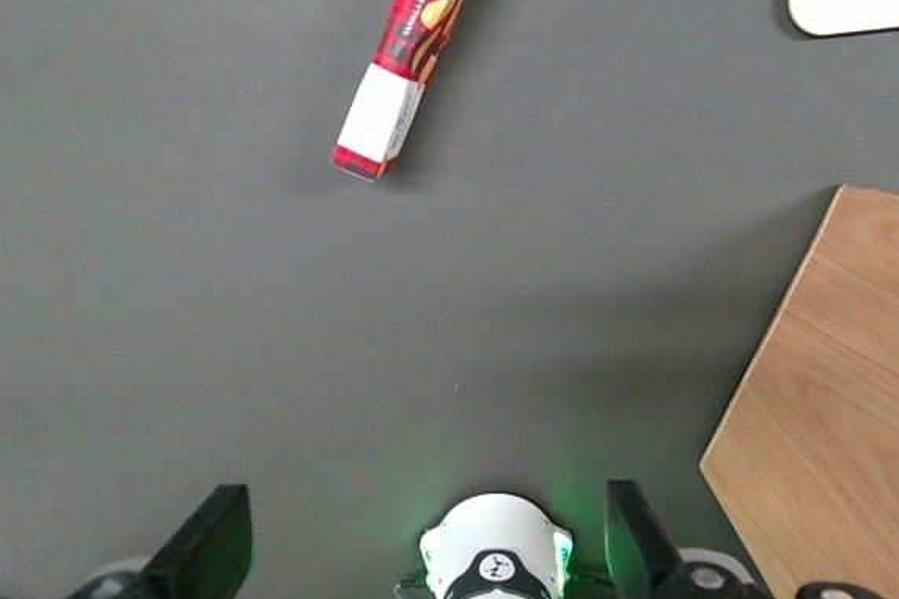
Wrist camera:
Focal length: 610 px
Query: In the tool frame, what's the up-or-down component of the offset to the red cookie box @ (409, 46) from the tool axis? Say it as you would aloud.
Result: Up: one hundred ninety-two millimetres
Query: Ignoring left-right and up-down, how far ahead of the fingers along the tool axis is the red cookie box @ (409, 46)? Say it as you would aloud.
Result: Three hundred sixty-three millimetres
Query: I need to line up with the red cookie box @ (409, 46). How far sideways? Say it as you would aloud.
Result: Left: thirty-four millimetres
